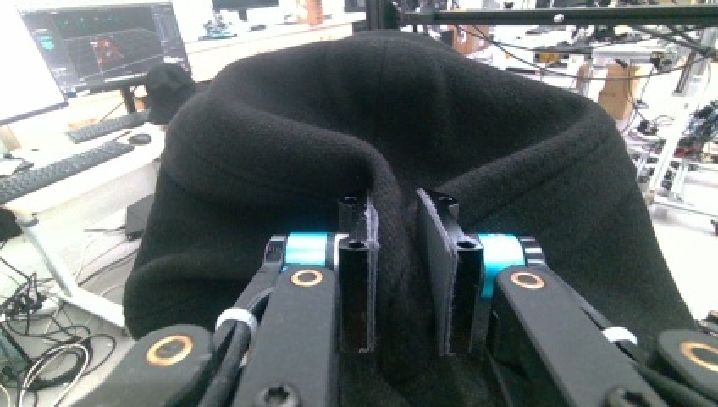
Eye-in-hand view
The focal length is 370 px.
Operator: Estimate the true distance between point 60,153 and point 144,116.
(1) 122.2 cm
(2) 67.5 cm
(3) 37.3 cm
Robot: (3) 37.3 cm
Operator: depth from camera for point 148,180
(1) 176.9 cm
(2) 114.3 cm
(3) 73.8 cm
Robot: (1) 176.9 cm
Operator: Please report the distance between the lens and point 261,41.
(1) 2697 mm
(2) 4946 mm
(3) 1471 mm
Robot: (1) 2697 mm
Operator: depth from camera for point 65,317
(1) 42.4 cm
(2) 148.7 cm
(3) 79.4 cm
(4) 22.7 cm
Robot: (2) 148.7 cm
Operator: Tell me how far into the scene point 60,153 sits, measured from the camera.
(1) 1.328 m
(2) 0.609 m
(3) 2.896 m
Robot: (1) 1.328 m
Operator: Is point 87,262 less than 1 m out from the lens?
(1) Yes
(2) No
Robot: (2) No
